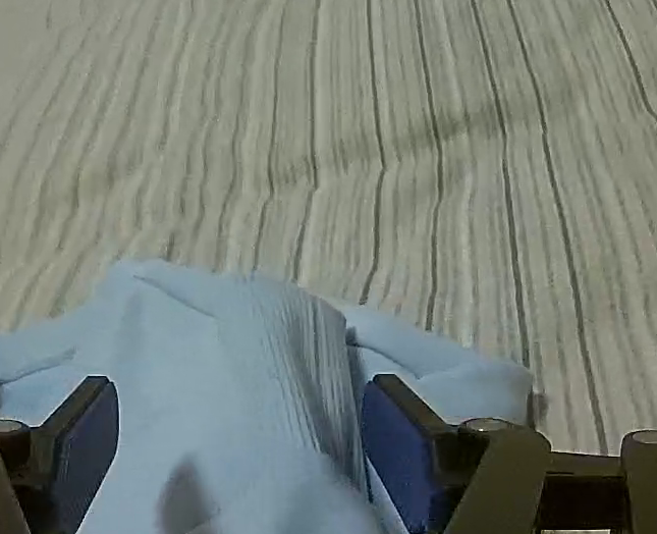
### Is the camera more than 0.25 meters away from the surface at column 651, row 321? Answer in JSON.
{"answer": false}

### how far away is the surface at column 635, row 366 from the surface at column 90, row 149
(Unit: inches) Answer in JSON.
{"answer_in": 10.7}

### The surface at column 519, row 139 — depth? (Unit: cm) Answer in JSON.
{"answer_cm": 24.5}

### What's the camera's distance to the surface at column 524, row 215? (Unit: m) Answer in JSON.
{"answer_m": 0.223}

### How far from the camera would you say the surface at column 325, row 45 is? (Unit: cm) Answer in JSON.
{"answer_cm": 32.3}

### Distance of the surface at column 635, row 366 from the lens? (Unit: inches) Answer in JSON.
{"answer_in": 7.0}

